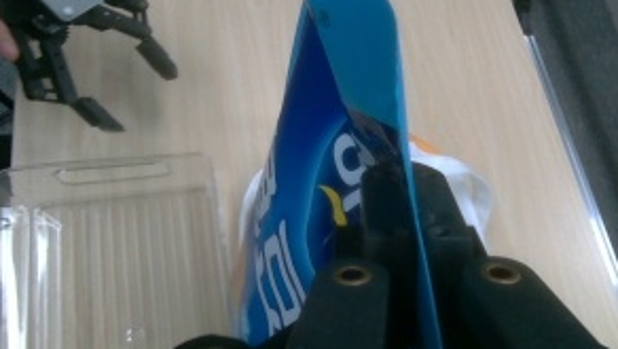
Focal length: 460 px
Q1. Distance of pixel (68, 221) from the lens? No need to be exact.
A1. Maybe 428 millimetres.

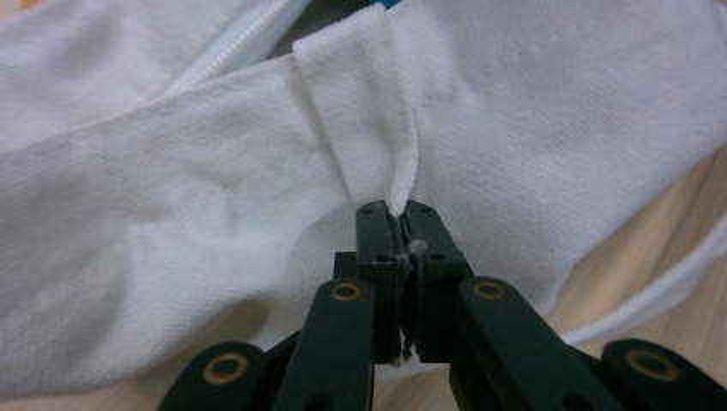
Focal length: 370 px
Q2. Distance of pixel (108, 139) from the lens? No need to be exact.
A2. Maybe 103 millimetres.

